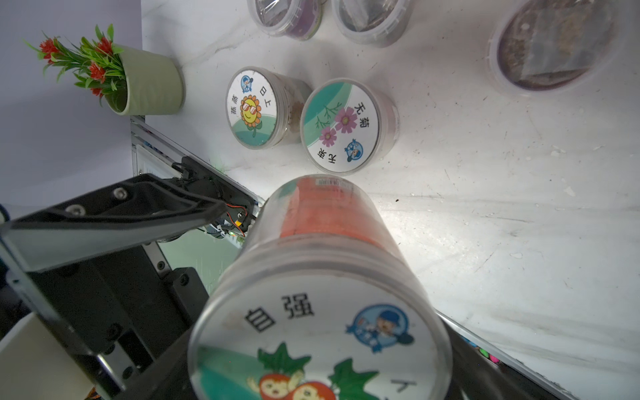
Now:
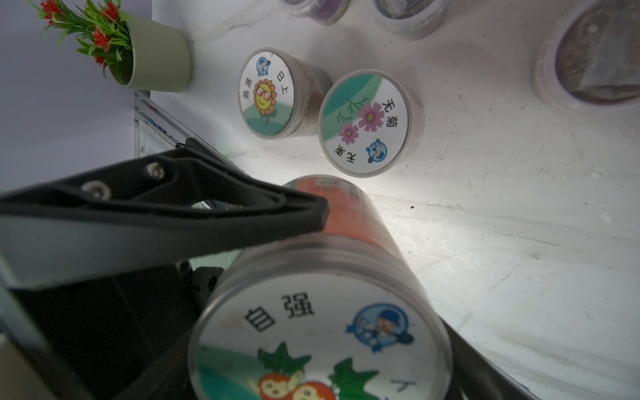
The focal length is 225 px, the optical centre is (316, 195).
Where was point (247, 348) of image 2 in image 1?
moved
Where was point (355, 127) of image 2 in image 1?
[333, 130]
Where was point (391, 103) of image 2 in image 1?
[362, 106]
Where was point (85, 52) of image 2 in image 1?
[82, 85]
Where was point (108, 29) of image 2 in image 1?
[103, 63]
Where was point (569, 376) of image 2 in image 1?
[558, 345]
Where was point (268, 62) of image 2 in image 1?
[251, 79]
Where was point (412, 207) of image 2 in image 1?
[397, 200]
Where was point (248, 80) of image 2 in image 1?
[234, 97]
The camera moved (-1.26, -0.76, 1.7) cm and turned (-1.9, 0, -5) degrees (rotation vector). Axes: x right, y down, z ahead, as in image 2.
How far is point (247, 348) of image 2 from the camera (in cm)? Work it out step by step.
In image 1: it moved, so can't triangulate
Depth by eye ≈ 5.9 cm
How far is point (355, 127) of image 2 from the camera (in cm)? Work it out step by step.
In image 1: (333, 130)
Lens distortion: small
With the camera's turn undone = (333, 130) rotated by (1.9, 0, 5) degrees = (339, 124)
Parallax in x = 339 − 355 = -16 px
Pixels from centre = 339 − 316 = 23 px
Depth = (focal length × move right − pixels from centre × move ahead) ÷ parallax = (225 × (-1.26) − 23 × 1.7) ÷ (-16) = (-283.5 − 39.1) ÷ (-16) = -322.6 ÷ (-16) = 20.2 cm
